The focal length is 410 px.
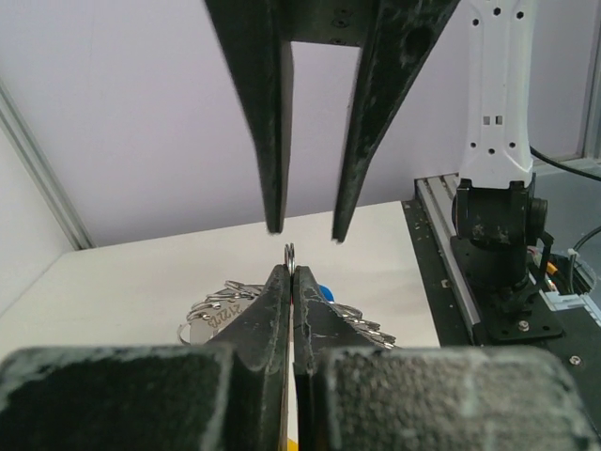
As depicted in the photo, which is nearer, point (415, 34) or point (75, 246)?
point (415, 34)

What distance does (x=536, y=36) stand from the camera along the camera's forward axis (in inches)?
24.88

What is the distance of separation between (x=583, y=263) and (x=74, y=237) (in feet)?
3.032

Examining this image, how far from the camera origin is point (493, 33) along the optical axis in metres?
0.351

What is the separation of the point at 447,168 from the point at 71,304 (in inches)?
27.83

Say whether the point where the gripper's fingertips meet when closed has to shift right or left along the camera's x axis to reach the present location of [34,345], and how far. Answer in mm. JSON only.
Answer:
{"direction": "left", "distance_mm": 396}

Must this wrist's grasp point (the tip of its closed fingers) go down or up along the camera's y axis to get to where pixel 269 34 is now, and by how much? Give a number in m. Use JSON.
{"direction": "up", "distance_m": 0.070}

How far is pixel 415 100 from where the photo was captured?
0.704 m

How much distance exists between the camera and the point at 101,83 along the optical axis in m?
0.728

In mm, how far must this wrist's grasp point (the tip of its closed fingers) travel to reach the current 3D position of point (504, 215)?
326

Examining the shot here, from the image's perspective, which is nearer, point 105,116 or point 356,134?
point 356,134

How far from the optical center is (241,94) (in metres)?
0.121

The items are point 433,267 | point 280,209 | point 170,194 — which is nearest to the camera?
point 280,209

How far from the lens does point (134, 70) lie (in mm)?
713

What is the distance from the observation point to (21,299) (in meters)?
0.723

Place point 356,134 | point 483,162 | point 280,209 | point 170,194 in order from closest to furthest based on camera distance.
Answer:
point 356,134 < point 280,209 < point 483,162 < point 170,194

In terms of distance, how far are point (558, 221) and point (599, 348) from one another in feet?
0.803

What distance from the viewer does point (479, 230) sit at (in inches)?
16.57

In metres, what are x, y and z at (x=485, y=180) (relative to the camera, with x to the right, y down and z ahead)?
(0.183, -0.044, 0.399)

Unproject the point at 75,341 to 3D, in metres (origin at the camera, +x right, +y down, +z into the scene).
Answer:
(-0.329, 0.170, 0.586)

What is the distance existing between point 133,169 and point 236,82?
2.500 feet

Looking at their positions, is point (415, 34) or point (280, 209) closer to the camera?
point (415, 34)

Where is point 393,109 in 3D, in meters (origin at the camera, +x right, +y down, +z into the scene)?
(0.028, -0.034, 0.121)

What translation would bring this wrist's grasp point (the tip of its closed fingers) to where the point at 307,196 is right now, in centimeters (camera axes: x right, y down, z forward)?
(1.7, -7.5, 66.0)

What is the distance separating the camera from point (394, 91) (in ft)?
0.379

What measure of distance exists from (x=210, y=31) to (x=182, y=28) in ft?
0.155

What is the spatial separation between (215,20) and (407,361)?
4.08 inches
